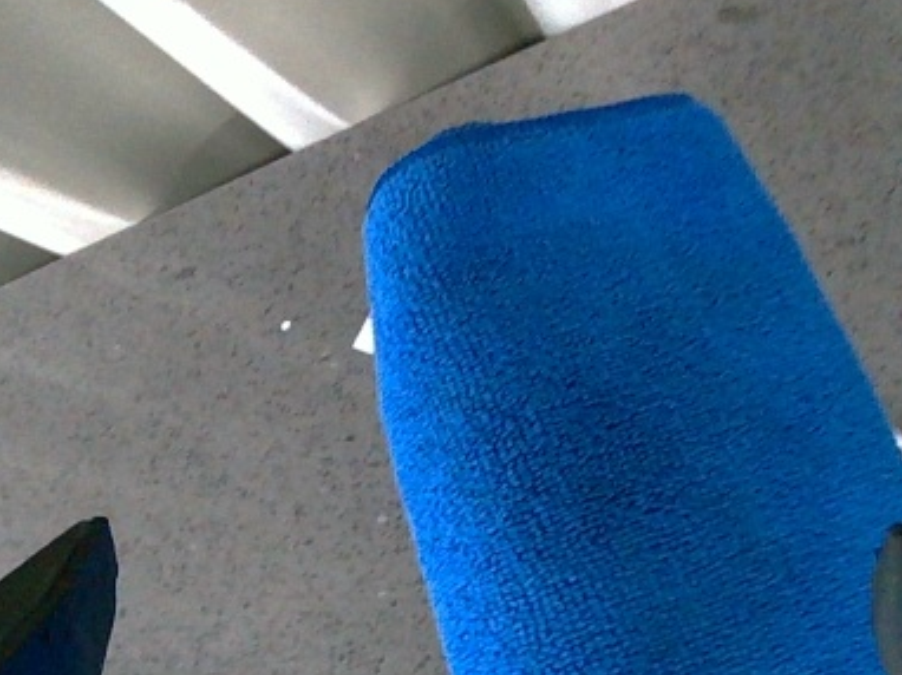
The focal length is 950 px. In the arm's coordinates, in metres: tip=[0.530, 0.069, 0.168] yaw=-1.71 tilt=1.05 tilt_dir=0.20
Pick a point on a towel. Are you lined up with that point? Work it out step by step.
Towel: at (636, 515)
Going straight down, the gripper lands at: (683, 664)
Error right in the picture ~ -0.006 m
Error up in the picture ~ 0.028 m
Picture right, in the arm's axes = (cos(yaw), sin(yaw)) = (cos(-1.71), sin(-1.71)) = (-0.139, -0.990)
Picture up, in the arm's axes = (-sin(yaw), cos(yaw)) = (0.990, -0.139)
Move = error right * picture right + error up * picture up = -0.006 * (-0.139, -0.990) + 0.028 * (0.990, -0.139) = (0.029, 0.002) m
Target = tip + move = (0.530, 0.069) + (0.029, 0.002) = (0.559, 0.071) m
Distance to move = sqrt(0.029**2 + 0.002**2) = 0.029 m
Lined up (within 0.02 m)? 0.029 >= 0.02, so no
